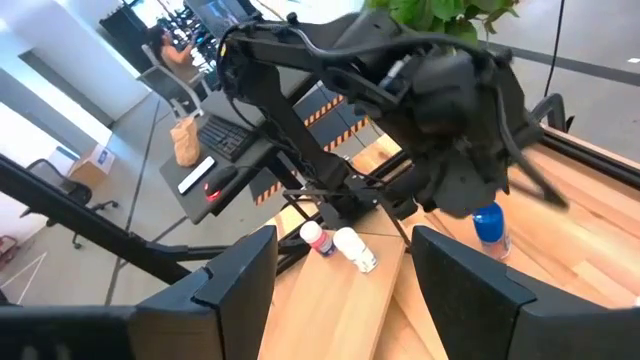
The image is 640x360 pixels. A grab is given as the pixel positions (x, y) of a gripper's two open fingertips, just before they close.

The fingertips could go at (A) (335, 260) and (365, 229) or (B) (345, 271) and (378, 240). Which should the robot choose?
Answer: A

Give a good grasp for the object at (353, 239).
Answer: [[339, 258], [365, 235]]

